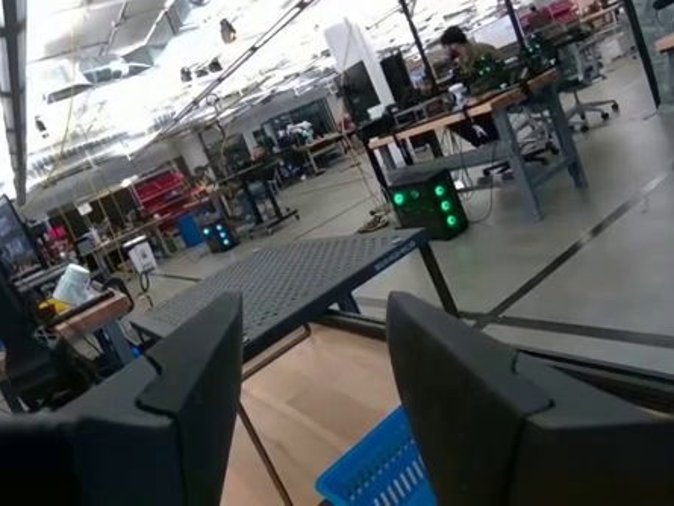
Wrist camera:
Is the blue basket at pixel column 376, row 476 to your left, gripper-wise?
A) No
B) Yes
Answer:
A)
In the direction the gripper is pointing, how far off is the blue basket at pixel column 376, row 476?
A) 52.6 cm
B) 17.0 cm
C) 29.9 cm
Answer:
B)
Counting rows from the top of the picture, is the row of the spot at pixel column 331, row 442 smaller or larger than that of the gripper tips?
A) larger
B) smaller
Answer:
A)
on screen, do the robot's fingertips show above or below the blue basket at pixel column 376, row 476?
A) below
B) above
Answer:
B)
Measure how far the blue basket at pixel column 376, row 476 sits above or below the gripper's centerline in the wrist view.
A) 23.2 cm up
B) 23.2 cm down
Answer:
B)
